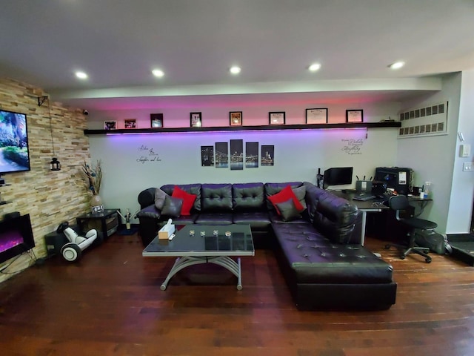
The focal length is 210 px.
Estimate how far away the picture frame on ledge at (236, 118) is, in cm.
402.3
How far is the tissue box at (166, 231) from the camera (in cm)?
253.1
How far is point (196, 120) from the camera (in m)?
4.043
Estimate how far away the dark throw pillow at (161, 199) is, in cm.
358.0
